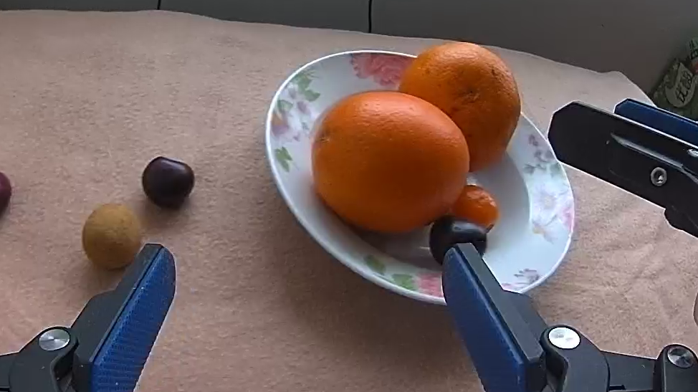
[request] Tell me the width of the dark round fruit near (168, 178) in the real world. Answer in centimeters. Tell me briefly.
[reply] 2.4 centimetres wide.
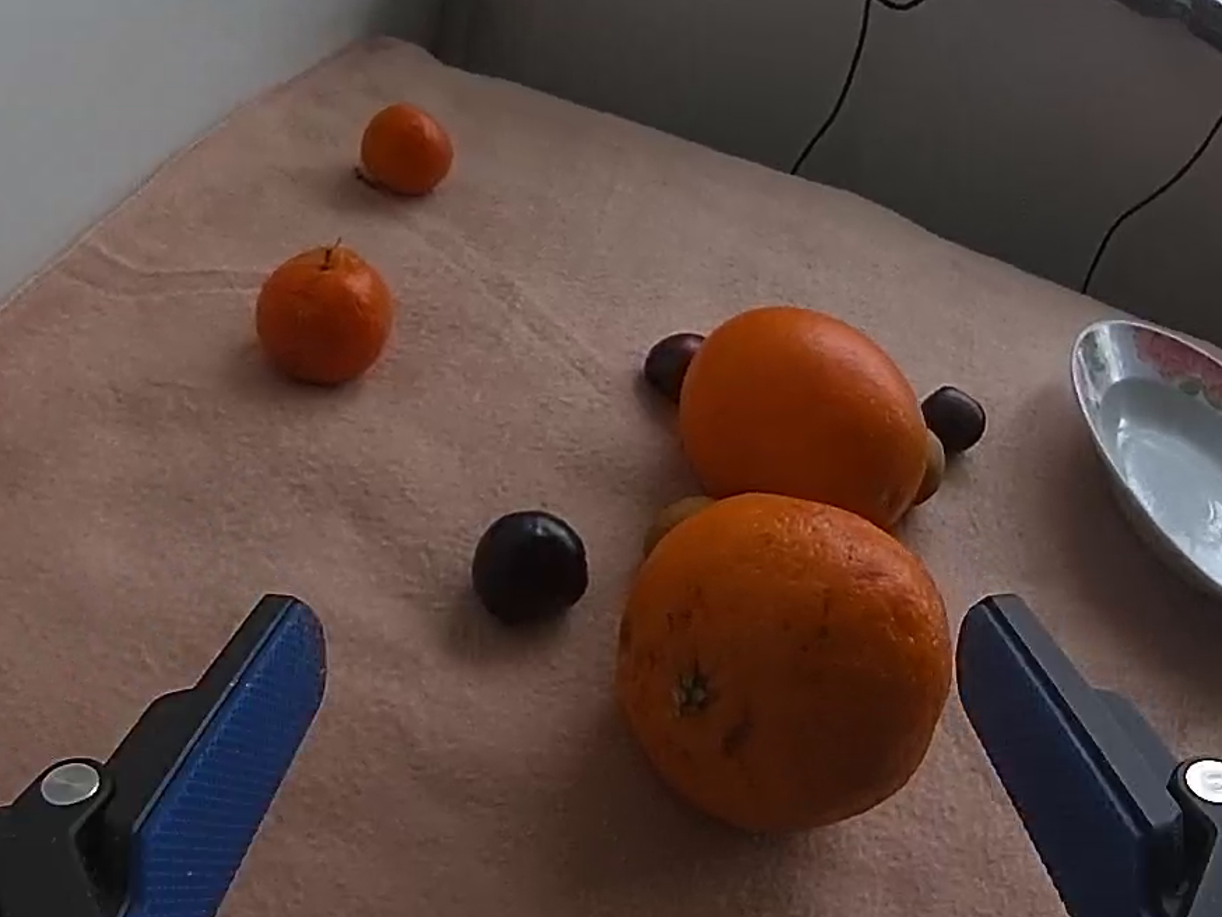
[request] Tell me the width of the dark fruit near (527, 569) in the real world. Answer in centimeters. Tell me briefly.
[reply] 2.7 centimetres wide.
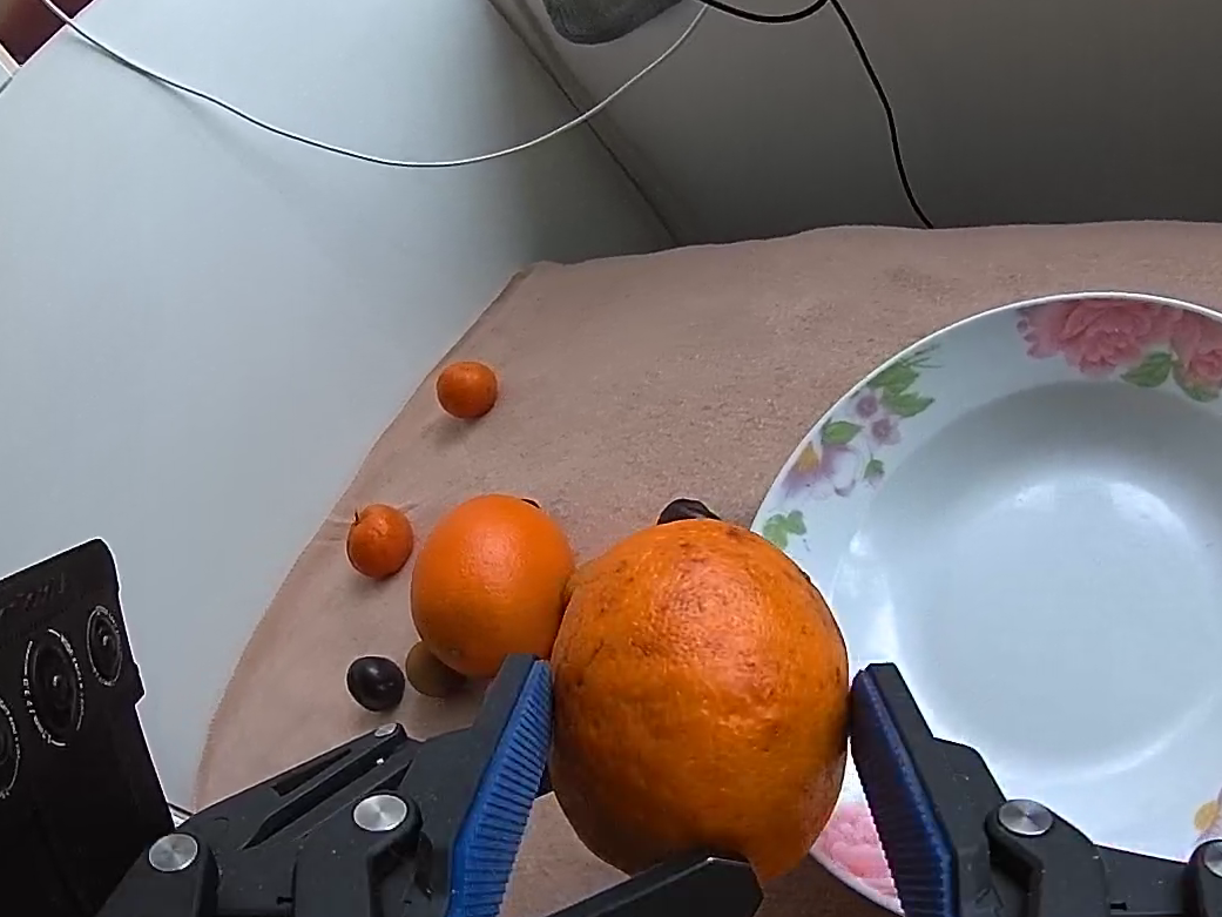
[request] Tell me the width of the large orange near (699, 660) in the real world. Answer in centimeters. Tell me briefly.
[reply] 4.8 centimetres wide.
